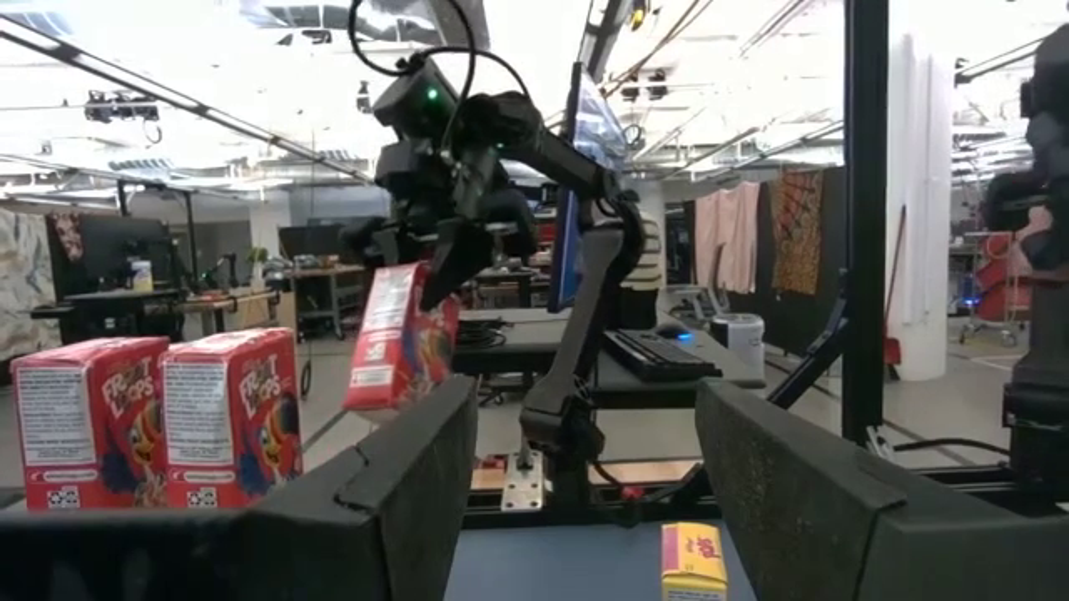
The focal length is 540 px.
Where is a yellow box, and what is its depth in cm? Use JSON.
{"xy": [692, 551], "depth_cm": 36.9}
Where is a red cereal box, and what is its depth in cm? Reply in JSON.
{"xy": [403, 356], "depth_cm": 39.0}
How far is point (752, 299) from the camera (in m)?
4.94
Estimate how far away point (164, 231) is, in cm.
377.3
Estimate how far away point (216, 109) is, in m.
4.35
